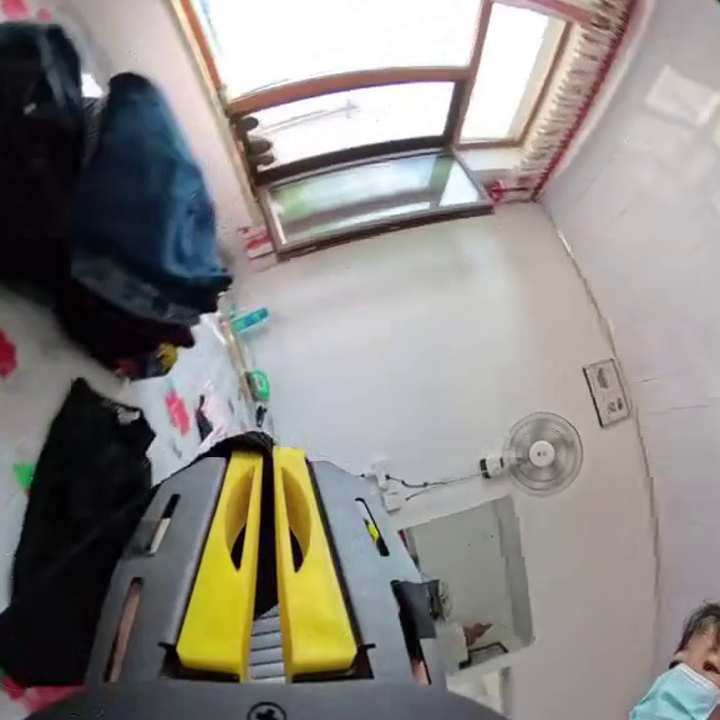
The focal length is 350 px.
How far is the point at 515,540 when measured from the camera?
205.9 centimetres

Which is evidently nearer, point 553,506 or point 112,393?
point 112,393

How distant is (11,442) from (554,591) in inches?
114.25

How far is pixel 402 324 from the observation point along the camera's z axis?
2.323 metres

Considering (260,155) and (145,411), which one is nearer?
(145,411)

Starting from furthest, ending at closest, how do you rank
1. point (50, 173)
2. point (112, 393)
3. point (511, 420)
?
point (511, 420)
point (112, 393)
point (50, 173)

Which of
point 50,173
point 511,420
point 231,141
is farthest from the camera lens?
point 511,420

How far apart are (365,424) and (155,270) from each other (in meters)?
1.804

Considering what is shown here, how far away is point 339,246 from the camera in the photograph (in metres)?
2.418

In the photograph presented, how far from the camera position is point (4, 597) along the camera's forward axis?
174 mm

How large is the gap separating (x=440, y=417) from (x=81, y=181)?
2128 millimetres

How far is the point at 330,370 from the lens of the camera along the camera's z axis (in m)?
2.236

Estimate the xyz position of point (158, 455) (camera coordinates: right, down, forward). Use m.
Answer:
(-0.449, 0.200, 0.674)

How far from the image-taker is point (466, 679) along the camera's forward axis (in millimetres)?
1707

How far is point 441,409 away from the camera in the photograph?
2.202 metres

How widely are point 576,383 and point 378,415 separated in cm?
145.2

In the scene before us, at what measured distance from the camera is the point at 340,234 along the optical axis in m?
2.150

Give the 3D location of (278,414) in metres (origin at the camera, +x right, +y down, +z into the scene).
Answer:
(-0.514, 0.335, 2.160)

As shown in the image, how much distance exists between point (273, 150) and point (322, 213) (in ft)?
1.711

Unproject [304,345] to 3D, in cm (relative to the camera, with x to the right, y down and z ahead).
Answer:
(-35.3, -9.8, 227.1)

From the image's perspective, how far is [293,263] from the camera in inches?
94.59

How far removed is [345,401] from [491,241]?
1.598 meters
